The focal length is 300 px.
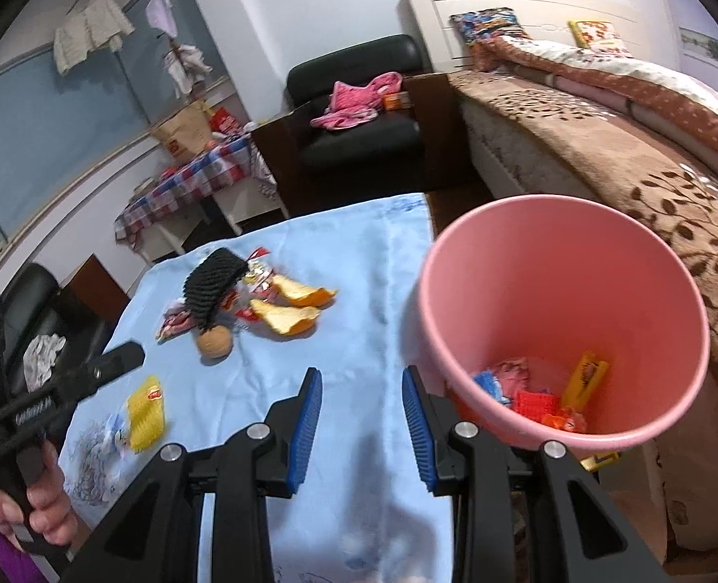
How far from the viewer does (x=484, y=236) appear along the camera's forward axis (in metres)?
0.24

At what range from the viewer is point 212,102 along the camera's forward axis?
1.65 m

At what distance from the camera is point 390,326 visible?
0.721 ft

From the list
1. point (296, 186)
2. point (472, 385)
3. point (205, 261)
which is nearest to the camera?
point (472, 385)

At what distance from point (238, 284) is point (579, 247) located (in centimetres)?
34.4

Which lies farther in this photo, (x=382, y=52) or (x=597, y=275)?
(x=382, y=52)

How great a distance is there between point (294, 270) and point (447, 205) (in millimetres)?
1043

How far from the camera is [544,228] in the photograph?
23.5 cm

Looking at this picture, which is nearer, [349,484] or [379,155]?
[349,484]

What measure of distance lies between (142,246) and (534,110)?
2.36m

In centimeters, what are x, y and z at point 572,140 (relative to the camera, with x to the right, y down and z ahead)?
(36.0, -26.1, 35.9)

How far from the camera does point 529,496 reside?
0.06m

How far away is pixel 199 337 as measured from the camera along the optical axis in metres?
0.26

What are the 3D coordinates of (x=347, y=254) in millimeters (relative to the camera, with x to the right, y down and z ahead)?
(-12, -39, 311)

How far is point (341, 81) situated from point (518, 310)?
1.65m

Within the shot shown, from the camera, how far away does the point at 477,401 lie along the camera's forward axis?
0.418 feet

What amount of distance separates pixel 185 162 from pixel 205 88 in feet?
1.99

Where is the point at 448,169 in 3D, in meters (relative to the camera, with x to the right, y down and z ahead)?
(0.398, -0.550, 1.215)

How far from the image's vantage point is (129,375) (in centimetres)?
30.2

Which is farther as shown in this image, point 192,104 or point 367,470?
point 192,104

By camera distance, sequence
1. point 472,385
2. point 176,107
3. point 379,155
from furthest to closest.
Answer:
point 176,107 > point 379,155 > point 472,385

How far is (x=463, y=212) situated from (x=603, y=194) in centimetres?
87.0

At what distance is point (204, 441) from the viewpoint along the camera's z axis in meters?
0.20
